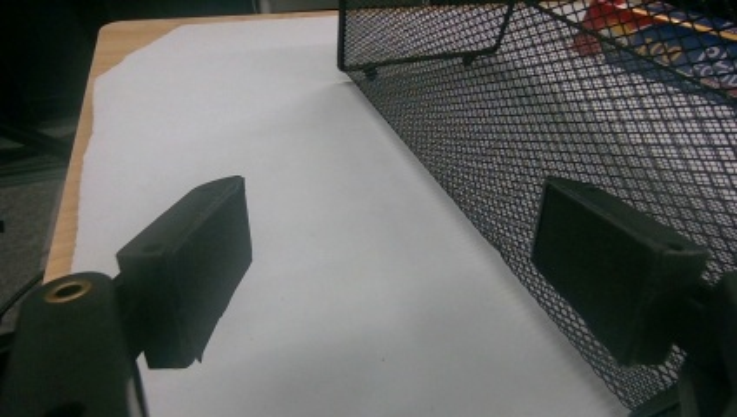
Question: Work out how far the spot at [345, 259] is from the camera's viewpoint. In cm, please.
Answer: 19.7

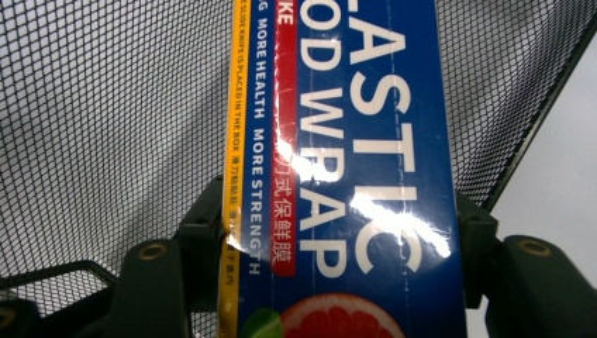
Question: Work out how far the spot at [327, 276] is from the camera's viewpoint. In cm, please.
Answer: 6.9

